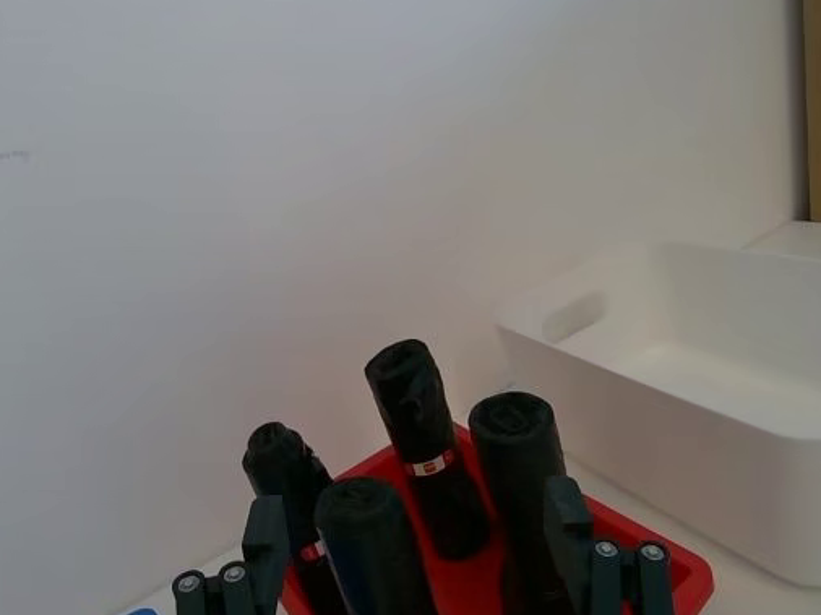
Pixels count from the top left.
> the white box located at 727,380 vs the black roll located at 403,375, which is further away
white box
